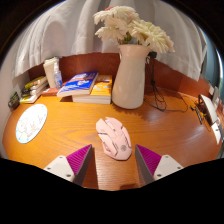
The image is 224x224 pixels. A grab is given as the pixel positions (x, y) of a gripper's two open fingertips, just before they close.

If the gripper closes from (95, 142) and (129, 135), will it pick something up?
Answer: Yes

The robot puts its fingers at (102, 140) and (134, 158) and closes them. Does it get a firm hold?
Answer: No

